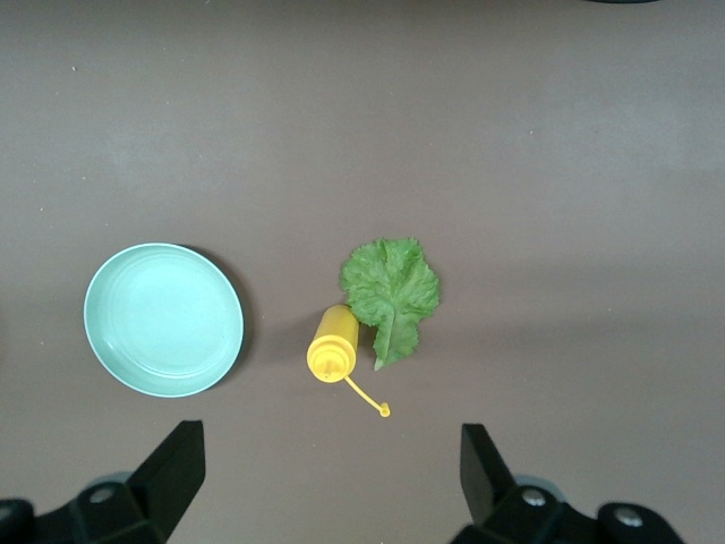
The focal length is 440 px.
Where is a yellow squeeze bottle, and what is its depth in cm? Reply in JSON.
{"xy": [333, 348], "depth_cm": 41.5}
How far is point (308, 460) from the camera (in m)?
0.598
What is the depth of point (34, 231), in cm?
54.7
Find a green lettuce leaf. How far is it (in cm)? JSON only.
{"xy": [391, 286], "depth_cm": 53.9}
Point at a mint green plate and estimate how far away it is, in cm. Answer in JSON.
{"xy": [162, 311], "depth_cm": 55.6}
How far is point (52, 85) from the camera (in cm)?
51.6
